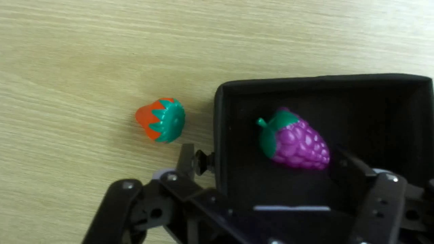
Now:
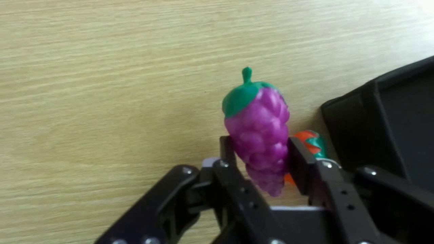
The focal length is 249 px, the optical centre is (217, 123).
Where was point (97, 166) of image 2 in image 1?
[39, 86]
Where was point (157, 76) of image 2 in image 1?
[100, 29]
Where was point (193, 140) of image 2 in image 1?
[113, 88]
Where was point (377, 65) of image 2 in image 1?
[283, 73]
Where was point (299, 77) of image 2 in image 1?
[212, 64]
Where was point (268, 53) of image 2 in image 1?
[193, 35]
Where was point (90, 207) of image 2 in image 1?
[28, 114]
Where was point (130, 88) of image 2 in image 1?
[77, 33]
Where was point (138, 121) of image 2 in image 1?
[76, 62]
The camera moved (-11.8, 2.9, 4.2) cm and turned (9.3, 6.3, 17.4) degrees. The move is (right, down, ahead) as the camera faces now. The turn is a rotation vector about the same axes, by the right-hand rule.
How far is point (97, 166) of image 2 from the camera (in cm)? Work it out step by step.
Same point in image 1: (39, 86)
Lens distortion: small
Without the rotation = (39, 86) rotated by (-9.3, -6.3, -17.4) degrees = (-4, 189)
Parallax in x = -4 - 97 = -101 px
Pixels from centre = -4 - 217 = -221 px
Depth = (focal length * move right - pixels from centre * move ahead) / parallax = (249 * (-11.8) - (-221) * 4.2) / (-101) = (-2938.2 - (-928.2)) / (-101) = -2010 / (-101) = 19.9 cm
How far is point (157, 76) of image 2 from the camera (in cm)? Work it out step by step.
Same point in image 1: (100, 29)
Lens distortion: small
Without the rotation = (100, 29) rotated by (-9.3, -6.3, -17.4) degrees = (52, 112)
Parallax in x = 52 - 157 = -105 px
Pixels from centre = 52 - 217 = -165 px
Depth = (focal length * move right - pixels from centre * move ahead) / parallax = (249 * (-11.8) - (-165) * 4.2) / (-105) = (-2938.2 - (-693)) / (-105) = -2245.2 / (-105) = 21.4 cm
